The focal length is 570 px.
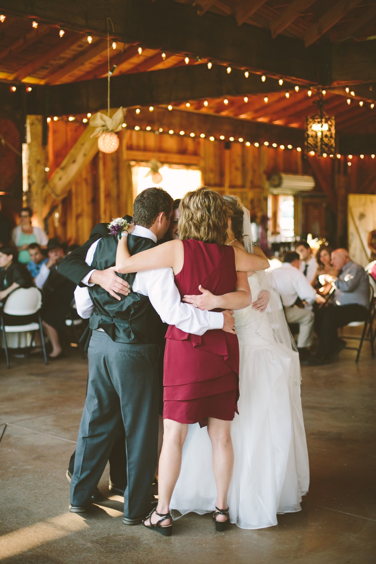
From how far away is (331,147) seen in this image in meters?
6.40

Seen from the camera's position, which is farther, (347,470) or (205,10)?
(205,10)

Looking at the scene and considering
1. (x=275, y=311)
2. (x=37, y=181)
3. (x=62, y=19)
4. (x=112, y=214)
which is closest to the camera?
(x=275, y=311)

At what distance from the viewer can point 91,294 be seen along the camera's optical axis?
263 centimetres

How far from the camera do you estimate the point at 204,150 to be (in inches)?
486

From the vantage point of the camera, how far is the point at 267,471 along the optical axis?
2652 millimetres

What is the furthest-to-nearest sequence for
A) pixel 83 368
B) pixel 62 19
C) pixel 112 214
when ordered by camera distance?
pixel 112 214
pixel 83 368
pixel 62 19

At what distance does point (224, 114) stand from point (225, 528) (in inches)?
408

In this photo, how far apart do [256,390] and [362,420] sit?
1.81 metres

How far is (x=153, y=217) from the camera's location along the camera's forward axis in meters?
2.57

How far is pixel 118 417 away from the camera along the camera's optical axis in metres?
2.68

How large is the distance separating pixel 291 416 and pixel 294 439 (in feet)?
0.36

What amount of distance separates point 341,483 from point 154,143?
9.17 meters

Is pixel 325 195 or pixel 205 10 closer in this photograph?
pixel 205 10

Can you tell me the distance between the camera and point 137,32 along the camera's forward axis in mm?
5176

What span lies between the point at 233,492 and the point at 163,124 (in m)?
9.27

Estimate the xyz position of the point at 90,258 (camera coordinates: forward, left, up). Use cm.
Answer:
(270, 46, 11)

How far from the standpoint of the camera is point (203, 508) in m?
2.77

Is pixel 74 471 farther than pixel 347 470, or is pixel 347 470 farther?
pixel 347 470

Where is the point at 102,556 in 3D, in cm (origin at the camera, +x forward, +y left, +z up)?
(239, 35, -114)

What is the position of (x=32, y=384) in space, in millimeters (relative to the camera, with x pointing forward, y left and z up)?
(5352, 1445, -953)

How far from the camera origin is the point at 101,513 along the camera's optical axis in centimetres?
280

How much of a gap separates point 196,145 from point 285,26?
6.38 meters
